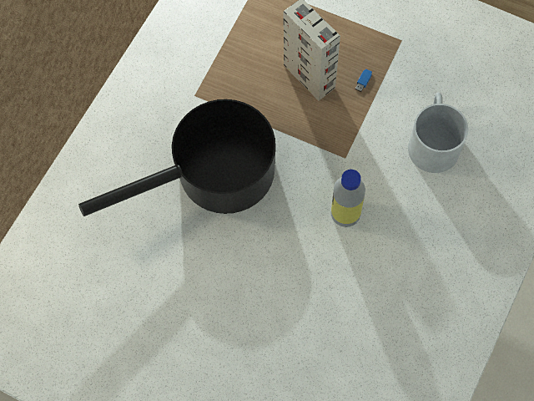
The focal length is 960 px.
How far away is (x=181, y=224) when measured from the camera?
161.9cm

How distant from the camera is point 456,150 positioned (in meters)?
1.578

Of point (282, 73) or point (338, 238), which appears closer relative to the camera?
point (338, 238)

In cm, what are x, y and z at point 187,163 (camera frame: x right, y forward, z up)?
(-13.7, 165.6, 6.4)

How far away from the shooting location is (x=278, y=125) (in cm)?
168.3

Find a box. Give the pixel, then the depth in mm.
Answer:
(310, 48), 1571 mm

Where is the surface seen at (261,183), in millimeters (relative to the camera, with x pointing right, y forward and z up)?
(-9, 1565, 28)

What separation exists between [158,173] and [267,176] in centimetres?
17.6

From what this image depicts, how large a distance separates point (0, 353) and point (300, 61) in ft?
2.271

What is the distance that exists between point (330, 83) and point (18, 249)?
0.602 meters

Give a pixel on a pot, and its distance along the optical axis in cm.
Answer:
(212, 159), 165.7 cm

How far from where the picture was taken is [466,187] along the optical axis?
1633mm

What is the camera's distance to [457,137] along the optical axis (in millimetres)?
1648

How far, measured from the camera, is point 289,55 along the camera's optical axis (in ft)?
5.474

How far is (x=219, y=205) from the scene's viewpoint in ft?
5.216

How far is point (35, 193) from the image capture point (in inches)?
64.75

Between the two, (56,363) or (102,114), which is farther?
(102,114)

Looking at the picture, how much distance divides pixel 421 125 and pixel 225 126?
1.114ft
